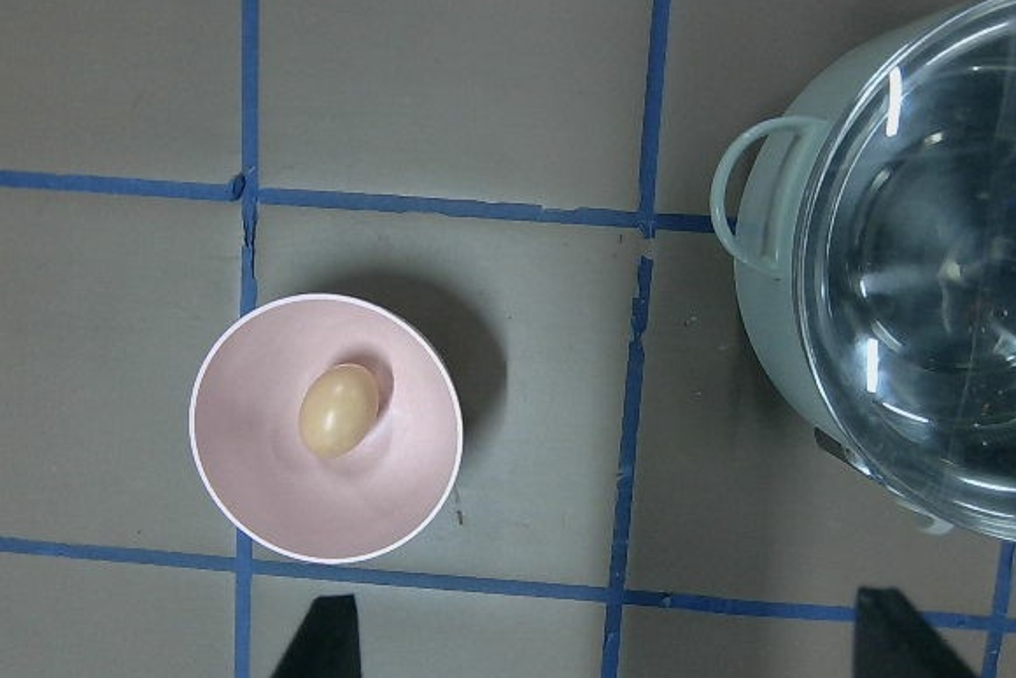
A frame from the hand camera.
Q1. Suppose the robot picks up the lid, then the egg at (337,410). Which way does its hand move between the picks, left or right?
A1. left

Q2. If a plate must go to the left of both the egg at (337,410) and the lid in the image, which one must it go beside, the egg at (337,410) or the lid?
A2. the egg

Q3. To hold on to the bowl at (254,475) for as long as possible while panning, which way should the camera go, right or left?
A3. left

